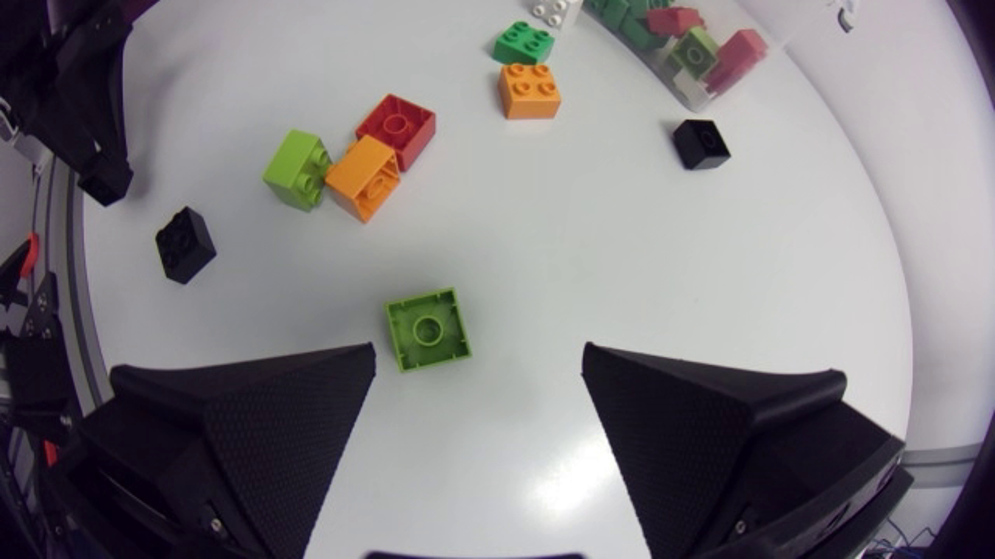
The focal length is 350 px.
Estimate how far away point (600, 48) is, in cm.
24.0
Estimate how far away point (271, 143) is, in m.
0.19
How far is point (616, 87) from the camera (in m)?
0.23
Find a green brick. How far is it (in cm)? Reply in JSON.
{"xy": [423, 317], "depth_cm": 14.8}
